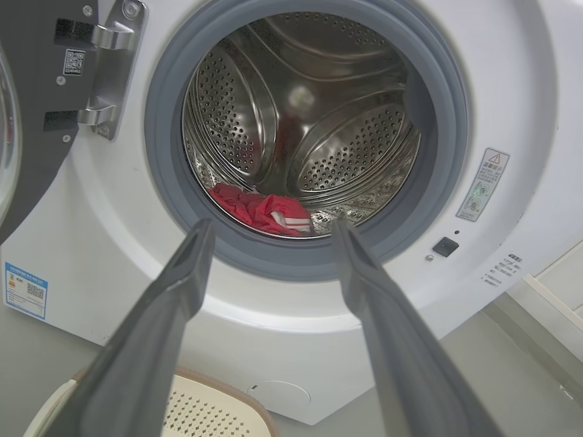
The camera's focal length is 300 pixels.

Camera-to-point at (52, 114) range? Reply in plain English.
The camera's distance to the point at (52, 114) comes out to 0.239 m.
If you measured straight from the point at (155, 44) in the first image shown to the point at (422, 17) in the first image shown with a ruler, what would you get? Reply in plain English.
The actual distance between the point at (155, 44) in the first image shown and the point at (422, 17) in the first image shown is close to 0.243 m.
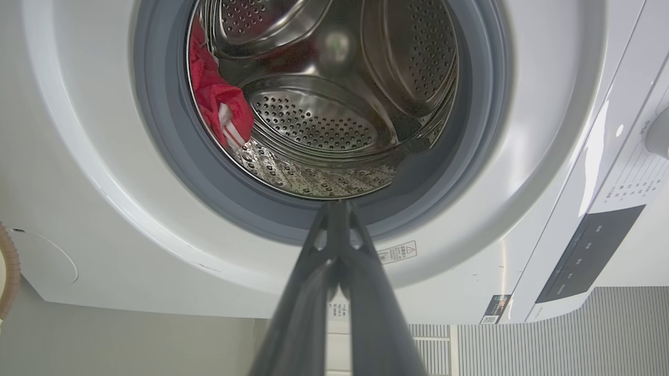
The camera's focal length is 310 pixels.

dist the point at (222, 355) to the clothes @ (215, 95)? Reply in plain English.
A straight line from the point at (222, 355) to the clothes @ (215, 95) would be 1.118 m long.
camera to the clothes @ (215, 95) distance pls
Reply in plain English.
The clothes @ (215, 95) lie at roughly 0.429 m from the camera.
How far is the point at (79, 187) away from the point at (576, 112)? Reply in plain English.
The distance from the point at (79, 187) to the point at (576, 112) is 0.506 m.
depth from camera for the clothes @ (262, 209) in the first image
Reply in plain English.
The clothes @ (262, 209) in the first image has a depth from the camera of 0.522 m.
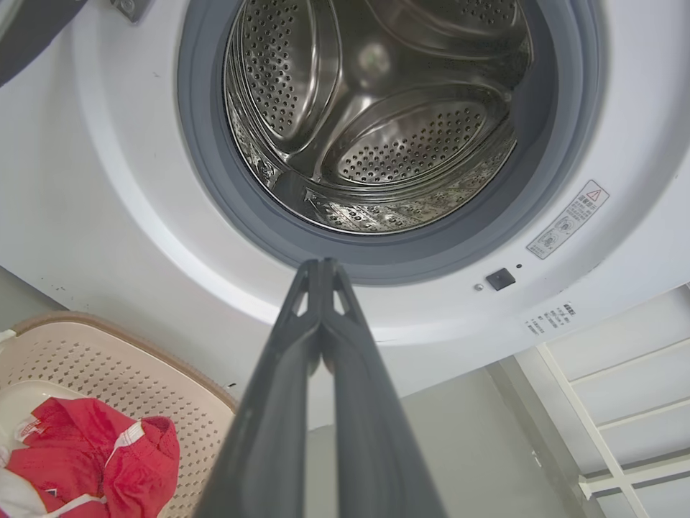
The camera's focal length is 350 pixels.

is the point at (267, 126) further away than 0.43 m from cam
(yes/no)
Yes
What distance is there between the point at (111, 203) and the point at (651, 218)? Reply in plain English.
As the crow flies, the point at (111, 203) to the point at (651, 218) is 0.501 m.
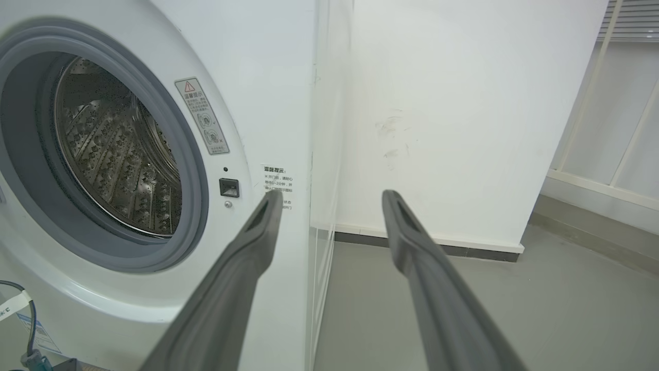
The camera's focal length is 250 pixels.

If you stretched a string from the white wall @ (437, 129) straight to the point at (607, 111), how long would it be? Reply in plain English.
The white wall @ (437, 129) and the point at (607, 111) sit about 0.929 m from each other.
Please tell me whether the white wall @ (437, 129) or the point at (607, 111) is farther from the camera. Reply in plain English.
Comparing the white wall @ (437, 129) with the point at (607, 111), the object at greater depth is the point at (607, 111).
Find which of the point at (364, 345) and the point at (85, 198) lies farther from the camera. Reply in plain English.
Of the point at (364, 345) and the point at (85, 198), the one farther from the camera is the point at (364, 345).
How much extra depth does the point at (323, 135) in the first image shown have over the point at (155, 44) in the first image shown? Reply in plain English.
From the camera, the point at (323, 135) in the first image shown is more distant than the point at (155, 44) in the first image shown by 0.424 m.
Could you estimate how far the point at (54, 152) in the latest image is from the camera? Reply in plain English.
In camera coordinates, the point at (54, 152) in the latest image has a depth of 0.412 m.
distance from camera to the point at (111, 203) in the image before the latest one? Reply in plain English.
The point at (111, 203) in the image before the latest one has a depth from the camera of 0.346 m.
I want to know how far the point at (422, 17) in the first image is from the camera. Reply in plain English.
The scene depth at the point at (422, 17) in the first image is 0.252 m.
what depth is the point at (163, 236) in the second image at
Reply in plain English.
Measured from the camera, the point at (163, 236) in the second image is 0.380 m away.
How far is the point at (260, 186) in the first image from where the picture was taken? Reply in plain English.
The point at (260, 186) in the first image appears at a camera distance of 0.765 m.
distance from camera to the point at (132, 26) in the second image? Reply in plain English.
The point at (132, 26) in the second image sits 0.266 m from the camera.
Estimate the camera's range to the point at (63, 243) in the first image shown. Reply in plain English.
The scene depth at the point at (63, 243) in the first image shown is 0.382 m.
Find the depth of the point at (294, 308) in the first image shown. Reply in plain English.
The point at (294, 308) in the first image shown lies at roughly 0.444 m from the camera.
